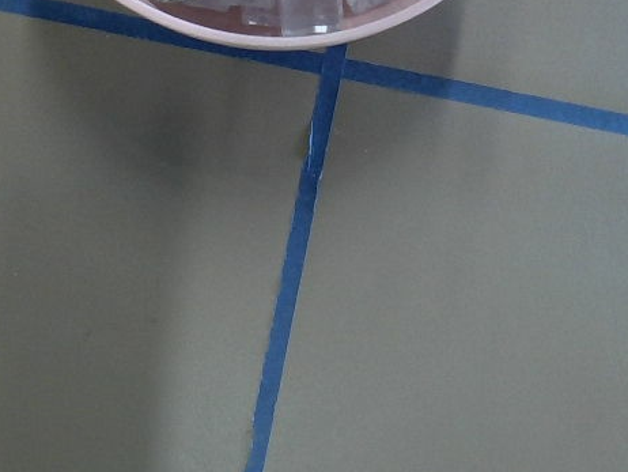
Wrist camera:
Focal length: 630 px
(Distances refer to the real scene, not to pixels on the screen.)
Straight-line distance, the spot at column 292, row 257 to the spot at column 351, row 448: 10.1 cm.
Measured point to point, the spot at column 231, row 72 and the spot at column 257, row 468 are 19.7 cm apart.
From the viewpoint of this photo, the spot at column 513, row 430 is 32.9 cm away.
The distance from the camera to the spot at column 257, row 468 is 31.9 cm.
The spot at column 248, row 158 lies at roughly 30.3 cm from the camera.
